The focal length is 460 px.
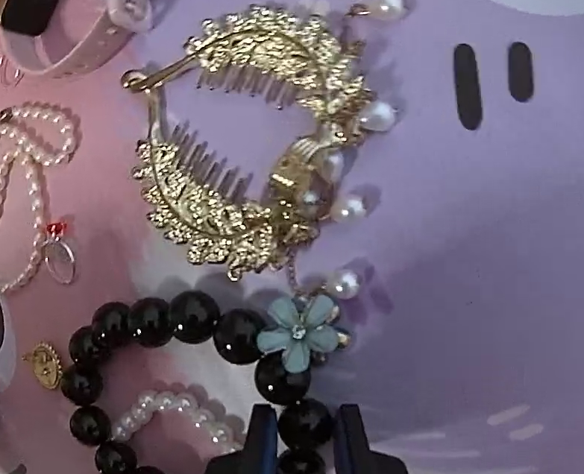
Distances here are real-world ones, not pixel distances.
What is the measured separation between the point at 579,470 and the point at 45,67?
0.675 feet

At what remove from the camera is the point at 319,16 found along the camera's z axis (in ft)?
0.363

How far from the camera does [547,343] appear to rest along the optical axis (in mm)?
103

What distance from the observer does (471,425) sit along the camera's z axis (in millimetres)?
111

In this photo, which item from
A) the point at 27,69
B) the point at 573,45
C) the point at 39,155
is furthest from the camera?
the point at 39,155

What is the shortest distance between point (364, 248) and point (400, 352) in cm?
2.9

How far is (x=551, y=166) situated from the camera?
3.91 inches

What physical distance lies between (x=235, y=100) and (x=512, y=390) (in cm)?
10.9

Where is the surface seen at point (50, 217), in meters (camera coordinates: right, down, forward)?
(-0.088, -0.009, 0.151)

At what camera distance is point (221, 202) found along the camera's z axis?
0.414 feet

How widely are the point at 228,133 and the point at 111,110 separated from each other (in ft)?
0.146

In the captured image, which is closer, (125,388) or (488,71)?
(488,71)

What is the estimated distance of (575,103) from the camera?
0.095m

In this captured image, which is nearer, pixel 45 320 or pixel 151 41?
pixel 151 41

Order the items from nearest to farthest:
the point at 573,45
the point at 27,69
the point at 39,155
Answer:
the point at 573,45 < the point at 27,69 < the point at 39,155

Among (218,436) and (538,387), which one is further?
(218,436)

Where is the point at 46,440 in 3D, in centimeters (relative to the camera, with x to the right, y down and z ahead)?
(-11.2, 8.7, 16.9)

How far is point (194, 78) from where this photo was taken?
0.127m

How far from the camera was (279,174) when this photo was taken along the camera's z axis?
11.1 cm

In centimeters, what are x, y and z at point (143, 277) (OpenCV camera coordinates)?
(-4.7, 1.2, 13.9)

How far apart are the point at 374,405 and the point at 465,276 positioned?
44 mm

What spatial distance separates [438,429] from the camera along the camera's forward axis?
114 mm
